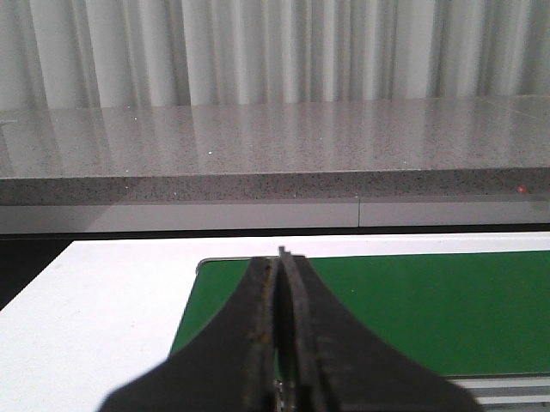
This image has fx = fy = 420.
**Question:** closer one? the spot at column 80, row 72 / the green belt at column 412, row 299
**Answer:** the green belt at column 412, row 299

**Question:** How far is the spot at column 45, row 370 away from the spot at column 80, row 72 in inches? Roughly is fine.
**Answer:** 37 in

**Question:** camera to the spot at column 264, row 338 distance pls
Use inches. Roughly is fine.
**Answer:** 3 in

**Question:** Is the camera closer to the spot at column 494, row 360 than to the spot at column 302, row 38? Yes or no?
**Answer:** yes

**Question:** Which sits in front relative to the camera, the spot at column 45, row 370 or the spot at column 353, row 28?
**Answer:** the spot at column 45, row 370

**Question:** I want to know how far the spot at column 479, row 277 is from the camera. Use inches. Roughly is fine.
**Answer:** 14 in

